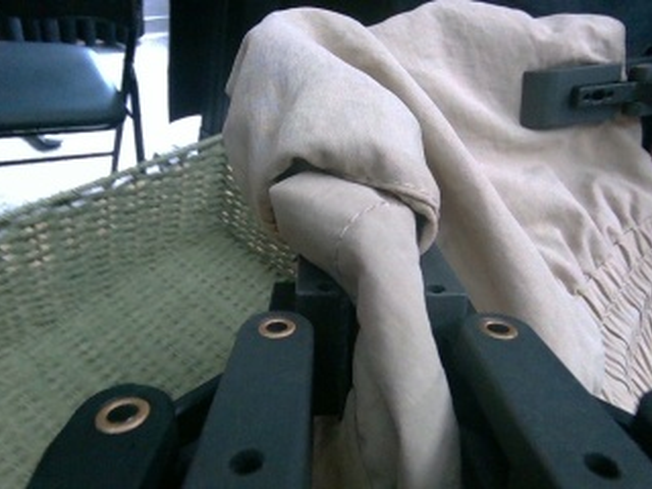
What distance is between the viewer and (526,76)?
0.19m

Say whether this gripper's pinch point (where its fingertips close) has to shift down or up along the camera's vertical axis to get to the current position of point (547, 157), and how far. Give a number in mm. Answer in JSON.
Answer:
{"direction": "up", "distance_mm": 46}

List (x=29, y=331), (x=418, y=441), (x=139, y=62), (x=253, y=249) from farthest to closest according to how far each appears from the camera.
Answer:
(x=139, y=62), (x=253, y=249), (x=29, y=331), (x=418, y=441)

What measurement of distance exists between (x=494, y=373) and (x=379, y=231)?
0.098 ft

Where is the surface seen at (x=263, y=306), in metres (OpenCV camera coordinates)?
(-0.060, 0.059, 0.422)

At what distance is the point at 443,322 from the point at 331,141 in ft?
0.13

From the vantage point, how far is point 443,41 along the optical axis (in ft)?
0.62

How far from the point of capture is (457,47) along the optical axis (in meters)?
0.19

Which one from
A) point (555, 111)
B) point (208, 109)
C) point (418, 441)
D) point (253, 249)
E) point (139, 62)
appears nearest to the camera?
point (418, 441)

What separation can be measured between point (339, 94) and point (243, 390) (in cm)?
6.5

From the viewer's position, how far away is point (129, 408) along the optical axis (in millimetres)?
61

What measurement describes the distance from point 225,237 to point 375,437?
0.42 meters

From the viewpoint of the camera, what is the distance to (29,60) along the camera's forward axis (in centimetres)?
102.7

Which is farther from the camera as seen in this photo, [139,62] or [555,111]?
[139,62]

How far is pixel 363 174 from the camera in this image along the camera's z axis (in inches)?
3.45

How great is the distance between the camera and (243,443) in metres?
0.05

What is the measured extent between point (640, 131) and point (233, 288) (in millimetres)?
341

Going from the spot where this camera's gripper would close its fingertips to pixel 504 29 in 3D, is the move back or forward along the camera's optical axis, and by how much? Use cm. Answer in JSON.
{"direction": "forward", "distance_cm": 7.9}

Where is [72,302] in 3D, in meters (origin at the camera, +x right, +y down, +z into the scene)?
(-0.210, 0.048, 0.360)

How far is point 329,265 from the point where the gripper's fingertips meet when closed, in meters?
0.03

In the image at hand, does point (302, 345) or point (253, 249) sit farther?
point (253, 249)

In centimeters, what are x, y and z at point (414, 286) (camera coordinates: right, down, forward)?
(1.5, 0.7, 7.6)

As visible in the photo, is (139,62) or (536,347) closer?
(536,347)

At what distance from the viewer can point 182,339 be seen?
0.38m

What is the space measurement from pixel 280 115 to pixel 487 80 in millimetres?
132

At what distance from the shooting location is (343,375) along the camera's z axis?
0.08 meters

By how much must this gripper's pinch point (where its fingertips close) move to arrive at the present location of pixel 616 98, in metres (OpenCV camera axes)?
(0.119, -0.071, 0.080)
